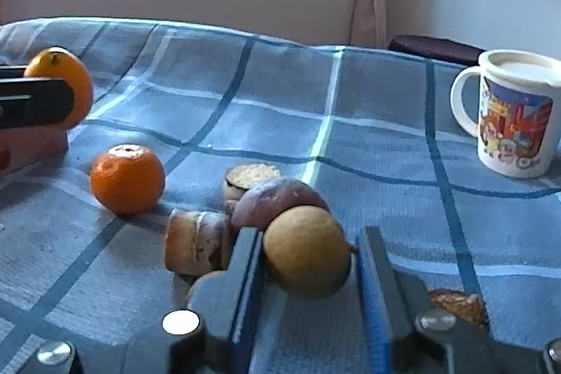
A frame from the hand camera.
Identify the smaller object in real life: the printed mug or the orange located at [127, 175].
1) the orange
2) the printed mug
1) the orange
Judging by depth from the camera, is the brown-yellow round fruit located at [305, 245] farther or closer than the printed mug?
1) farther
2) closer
2) closer
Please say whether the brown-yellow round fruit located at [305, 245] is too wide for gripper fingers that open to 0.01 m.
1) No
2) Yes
2) Yes
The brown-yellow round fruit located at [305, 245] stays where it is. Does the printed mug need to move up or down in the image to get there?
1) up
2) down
2) down
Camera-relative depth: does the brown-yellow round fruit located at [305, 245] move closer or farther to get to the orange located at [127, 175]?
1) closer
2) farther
2) farther
